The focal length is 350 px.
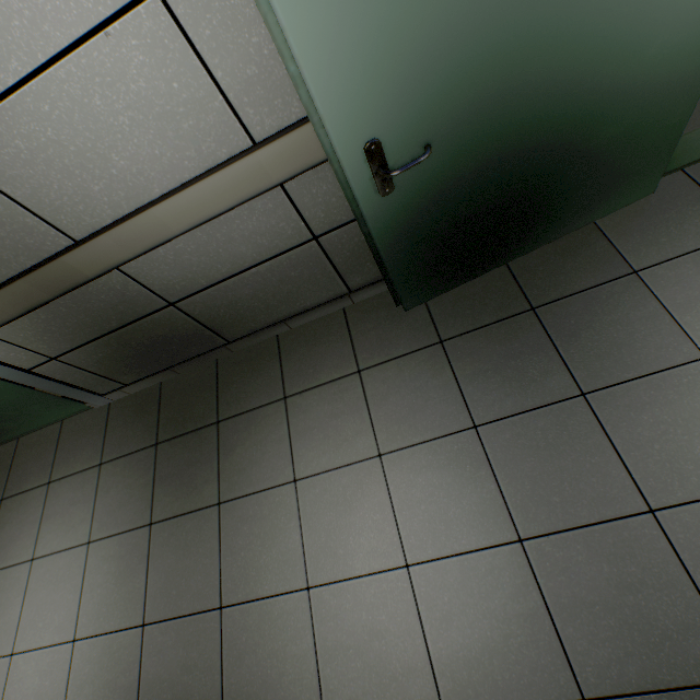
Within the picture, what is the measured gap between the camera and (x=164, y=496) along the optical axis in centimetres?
219

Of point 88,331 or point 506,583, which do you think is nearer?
point 506,583

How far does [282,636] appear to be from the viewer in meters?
1.63

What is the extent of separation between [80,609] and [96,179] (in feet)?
7.84

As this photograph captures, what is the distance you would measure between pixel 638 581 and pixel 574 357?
2.99 feet

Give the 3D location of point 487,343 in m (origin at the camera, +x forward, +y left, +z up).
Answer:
(1.87, -0.73, 0.03)

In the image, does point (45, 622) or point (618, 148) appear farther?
point (45, 622)

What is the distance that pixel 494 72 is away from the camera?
1126 millimetres

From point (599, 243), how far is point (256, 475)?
7.52 feet

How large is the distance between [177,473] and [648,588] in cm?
239

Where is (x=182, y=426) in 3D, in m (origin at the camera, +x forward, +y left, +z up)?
(2.38, 1.14, -0.52)

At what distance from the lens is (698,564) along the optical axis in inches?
49.5

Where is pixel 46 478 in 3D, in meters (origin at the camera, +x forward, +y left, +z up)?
(2.63, 2.28, -0.97)

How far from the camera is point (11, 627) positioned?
86.3 inches

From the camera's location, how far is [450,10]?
0.96 m

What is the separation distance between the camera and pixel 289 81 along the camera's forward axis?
1.20 metres

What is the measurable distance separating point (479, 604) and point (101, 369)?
2.58m

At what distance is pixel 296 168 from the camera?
55.6 inches

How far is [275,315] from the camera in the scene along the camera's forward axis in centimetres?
227

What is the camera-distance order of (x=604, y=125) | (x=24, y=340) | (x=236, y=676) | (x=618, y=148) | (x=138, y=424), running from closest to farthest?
(x=604, y=125) → (x=618, y=148) → (x=236, y=676) → (x=24, y=340) → (x=138, y=424)

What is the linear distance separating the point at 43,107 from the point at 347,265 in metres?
1.35

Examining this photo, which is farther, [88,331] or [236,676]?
[88,331]

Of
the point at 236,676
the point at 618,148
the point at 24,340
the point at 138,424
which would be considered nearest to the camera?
the point at 618,148
